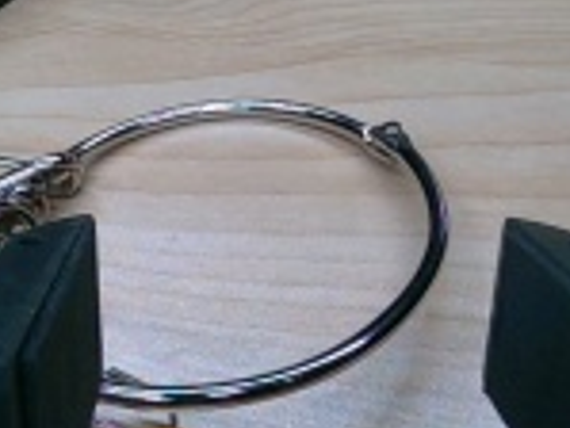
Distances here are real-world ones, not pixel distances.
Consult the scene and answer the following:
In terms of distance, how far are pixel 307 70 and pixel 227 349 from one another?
0.08 meters

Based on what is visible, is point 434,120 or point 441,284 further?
point 434,120

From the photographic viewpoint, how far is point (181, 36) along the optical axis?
21.0 centimetres

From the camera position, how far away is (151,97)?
19.6 centimetres

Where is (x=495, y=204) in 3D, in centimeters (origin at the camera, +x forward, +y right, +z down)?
(16.3, 4.0, -0.2)

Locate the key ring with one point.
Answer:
[281,254]

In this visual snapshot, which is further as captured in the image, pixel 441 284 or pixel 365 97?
pixel 365 97

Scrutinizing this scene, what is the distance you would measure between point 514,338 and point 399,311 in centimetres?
3.0

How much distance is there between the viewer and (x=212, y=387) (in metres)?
0.12

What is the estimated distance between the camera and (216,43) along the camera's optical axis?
20.7 cm

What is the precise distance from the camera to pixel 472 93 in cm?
18.5

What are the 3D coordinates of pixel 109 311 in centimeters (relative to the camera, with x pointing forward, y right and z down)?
(15.5, -3.4, 1.9)

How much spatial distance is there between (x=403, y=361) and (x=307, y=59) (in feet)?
0.28

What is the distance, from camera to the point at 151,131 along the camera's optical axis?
18.7cm

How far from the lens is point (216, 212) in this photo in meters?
0.17

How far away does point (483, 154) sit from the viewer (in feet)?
0.56

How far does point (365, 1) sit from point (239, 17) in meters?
0.03

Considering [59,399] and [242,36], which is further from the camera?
[242,36]
